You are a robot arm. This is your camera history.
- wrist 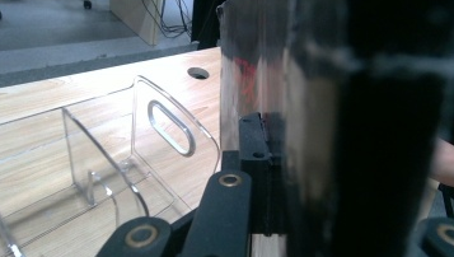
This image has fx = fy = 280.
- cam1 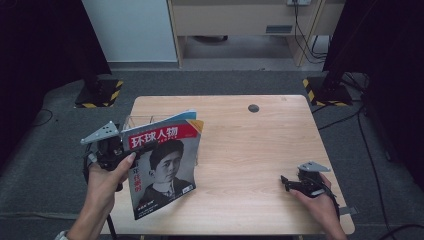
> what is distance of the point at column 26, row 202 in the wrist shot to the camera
It's roughly 32.4 centimeters from the lens.
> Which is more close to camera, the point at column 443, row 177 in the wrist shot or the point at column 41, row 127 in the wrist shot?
The point at column 41, row 127 in the wrist shot is closer to the camera.
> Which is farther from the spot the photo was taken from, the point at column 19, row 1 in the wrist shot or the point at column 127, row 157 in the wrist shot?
I'd go with the point at column 19, row 1 in the wrist shot.
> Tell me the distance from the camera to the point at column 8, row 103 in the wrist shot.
Close to 42.8 centimeters.
